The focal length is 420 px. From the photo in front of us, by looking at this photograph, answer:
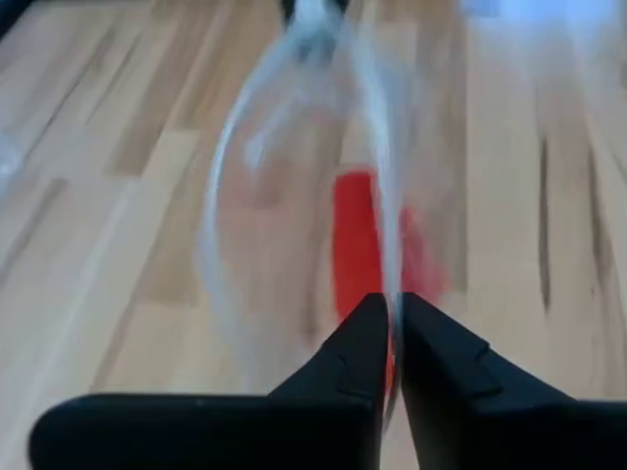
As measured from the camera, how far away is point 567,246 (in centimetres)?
25.9

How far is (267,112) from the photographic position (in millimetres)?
377

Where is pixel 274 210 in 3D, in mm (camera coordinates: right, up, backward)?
(-28, 18, -320)

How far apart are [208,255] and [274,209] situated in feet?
0.193

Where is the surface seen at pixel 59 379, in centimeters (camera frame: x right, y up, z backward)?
(-16.5, -9.4, -28.3)

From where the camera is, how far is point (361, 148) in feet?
1.097

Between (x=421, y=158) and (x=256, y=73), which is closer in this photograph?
(x=421, y=158)

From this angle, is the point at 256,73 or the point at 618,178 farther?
the point at 256,73

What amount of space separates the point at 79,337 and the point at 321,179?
0.204 m

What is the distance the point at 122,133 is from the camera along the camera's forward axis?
0.400 metres

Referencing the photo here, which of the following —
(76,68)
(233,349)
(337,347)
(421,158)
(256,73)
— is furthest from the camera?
(76,68)

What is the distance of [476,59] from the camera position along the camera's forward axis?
36.2 cm

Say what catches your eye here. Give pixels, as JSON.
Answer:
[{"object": "clear wrapper", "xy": [391, 303]}, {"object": "red bandage", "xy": [361, 255]}]

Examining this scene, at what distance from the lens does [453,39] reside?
381 millimetres

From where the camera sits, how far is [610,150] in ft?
0.945

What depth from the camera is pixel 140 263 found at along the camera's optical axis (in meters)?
0.319

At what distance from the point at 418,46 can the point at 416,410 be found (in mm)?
378

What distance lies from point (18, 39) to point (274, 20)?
324 mm
